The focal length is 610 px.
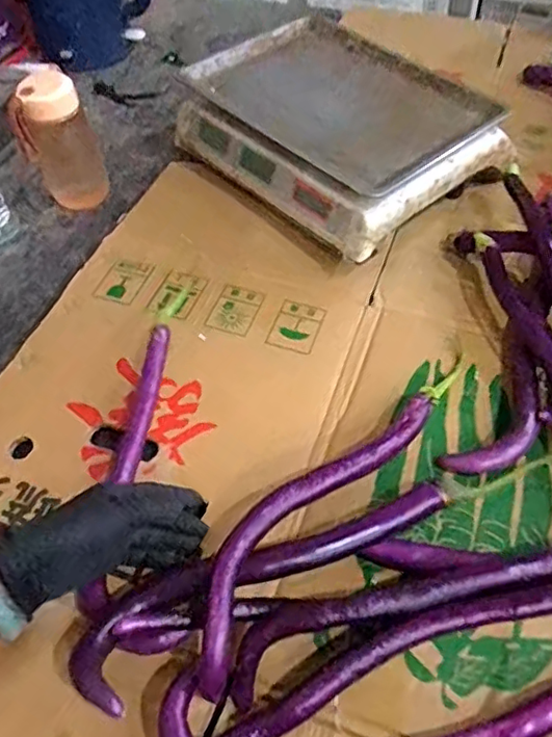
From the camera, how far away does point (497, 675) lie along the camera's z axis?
444 mm

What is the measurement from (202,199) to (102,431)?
31.6 cm

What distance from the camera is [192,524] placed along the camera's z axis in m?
0.508

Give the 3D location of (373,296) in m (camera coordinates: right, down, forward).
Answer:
(0.106, -0.078, 0.658)

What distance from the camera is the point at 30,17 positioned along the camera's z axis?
38.36 inches

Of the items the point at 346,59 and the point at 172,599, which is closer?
the point at 172,599

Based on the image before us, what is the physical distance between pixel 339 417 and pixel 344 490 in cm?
7.5

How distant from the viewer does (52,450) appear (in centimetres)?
57.0

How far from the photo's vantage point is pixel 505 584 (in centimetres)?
43.9

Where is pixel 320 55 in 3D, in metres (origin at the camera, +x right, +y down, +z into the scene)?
(0.056, -0.393, 0.758)

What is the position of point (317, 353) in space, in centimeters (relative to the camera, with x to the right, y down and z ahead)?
(4.3, -1.5, 62.3)

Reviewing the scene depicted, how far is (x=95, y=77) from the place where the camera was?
0.949 metres

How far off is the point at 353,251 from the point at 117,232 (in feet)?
0.964

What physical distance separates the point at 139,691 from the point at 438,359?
0.390m

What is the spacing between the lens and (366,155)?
0.667 m

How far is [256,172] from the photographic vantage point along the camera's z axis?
0.703m

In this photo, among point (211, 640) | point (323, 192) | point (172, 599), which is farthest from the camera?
point (323, 192)

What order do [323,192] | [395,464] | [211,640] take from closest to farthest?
[211,640] < [395,464] < [323,192]

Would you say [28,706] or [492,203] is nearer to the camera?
[28,706]

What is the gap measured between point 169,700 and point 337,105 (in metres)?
0.616

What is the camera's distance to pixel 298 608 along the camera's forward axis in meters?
0.449

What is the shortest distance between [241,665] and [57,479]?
232 mm

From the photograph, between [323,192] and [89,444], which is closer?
[89,444]
